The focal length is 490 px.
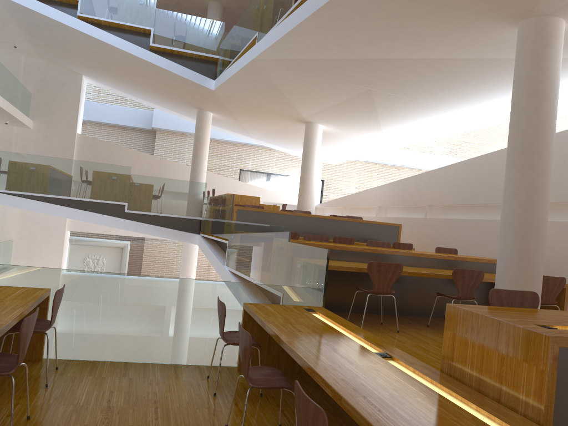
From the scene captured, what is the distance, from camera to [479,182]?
8.34 m

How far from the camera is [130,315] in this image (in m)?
4.31

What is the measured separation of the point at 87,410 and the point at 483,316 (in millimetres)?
2530

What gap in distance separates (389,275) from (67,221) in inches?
464

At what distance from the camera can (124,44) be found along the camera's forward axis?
10332 millimetres

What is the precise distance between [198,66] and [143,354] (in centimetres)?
810

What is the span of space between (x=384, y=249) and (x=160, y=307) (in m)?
3.08

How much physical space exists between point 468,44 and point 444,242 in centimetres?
422

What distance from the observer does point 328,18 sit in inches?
222

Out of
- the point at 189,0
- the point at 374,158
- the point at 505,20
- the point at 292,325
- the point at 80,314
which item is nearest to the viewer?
the point at 292,325

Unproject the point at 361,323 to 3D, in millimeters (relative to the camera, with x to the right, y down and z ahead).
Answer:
(769, 1091, 4851)

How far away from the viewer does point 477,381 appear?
8.18 feet

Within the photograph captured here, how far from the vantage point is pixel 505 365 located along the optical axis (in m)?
2.32

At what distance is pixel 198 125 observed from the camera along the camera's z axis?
43.8ft

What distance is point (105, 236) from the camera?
14.7 metres

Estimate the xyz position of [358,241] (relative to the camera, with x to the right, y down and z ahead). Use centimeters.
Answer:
(136, 51, 900)

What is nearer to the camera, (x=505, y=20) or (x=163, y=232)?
(x=505, y=20)

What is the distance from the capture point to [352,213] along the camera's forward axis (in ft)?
45.6

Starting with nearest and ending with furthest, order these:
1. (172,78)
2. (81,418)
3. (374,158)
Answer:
(81,418), (172,78), (374,158)

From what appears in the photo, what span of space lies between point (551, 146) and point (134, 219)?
8292 mm

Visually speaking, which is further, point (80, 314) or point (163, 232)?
point (163, 232)

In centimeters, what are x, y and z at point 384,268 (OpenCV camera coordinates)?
(100, 56, 490)

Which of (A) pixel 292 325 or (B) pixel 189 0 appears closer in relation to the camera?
(A) pixel 292 325
